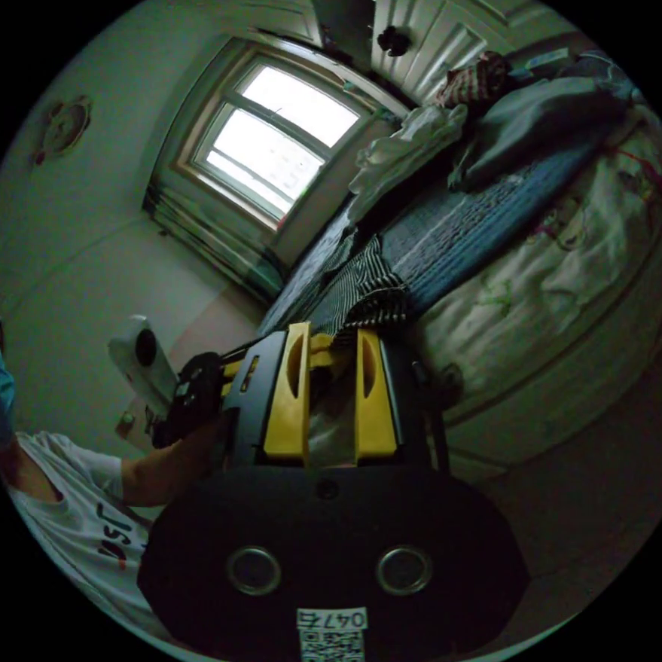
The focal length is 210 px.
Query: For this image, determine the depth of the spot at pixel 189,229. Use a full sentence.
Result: From the lens, the spot at pixel 189,229 is about 311.6 cm away.
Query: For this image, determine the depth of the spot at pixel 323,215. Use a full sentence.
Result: From the lens, the spot at pixel 323,215 is about 337.6 cm away.
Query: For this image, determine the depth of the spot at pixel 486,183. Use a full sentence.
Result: From the lens, the spot at pixel 486,183 is about 30.2 cm away.
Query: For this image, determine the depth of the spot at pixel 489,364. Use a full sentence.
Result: From the lens, the spot at pixel 489,364 is about 20.1 cm away.
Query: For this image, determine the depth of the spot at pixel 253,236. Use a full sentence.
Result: From the lens, the spot at pixel 253,236 is about 354.2 cm away.
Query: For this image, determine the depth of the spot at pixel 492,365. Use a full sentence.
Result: From the lens, the spot at pixel 492,365 is about 19.9 cm away.
